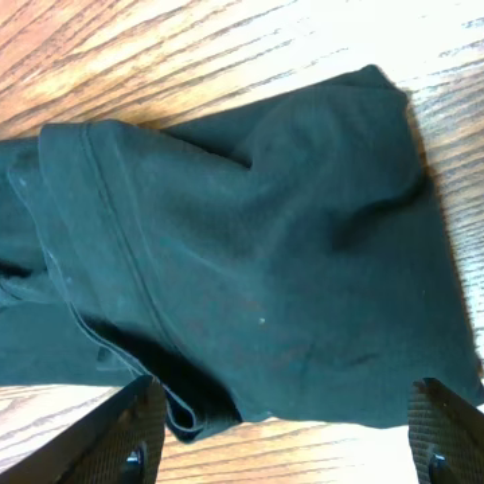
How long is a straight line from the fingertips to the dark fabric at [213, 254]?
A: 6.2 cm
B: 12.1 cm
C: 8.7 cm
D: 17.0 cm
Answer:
C: 8.7 cm
